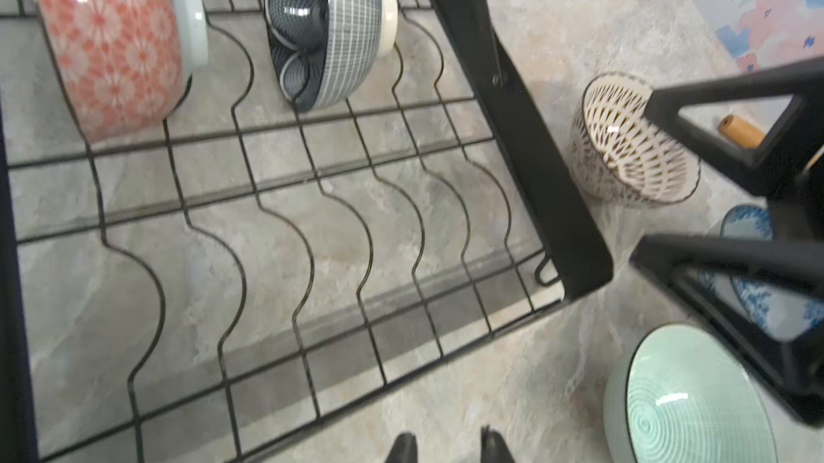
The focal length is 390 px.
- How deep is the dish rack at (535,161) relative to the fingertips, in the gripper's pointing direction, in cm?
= 19.8
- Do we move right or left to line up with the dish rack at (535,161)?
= right
